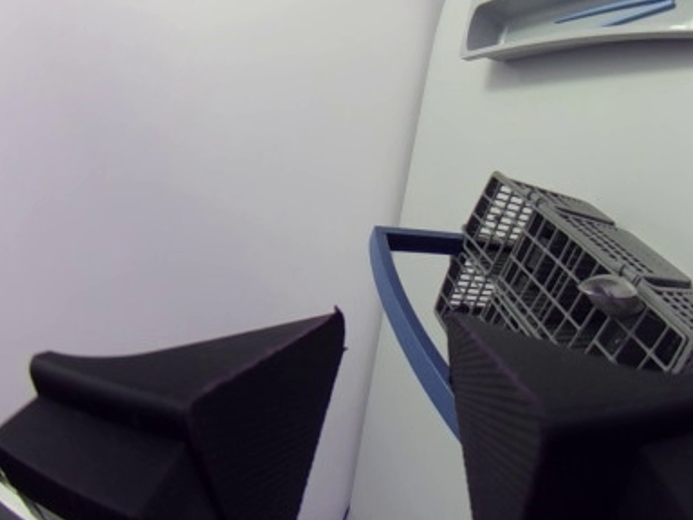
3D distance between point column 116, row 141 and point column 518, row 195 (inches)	25.5
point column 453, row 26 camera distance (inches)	25.2
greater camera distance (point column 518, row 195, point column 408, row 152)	point column 408, row 152
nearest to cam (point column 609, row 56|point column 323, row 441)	point column 609, row 56
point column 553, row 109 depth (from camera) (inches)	15.6
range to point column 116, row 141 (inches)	24.2
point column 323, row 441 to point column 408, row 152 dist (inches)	24.8
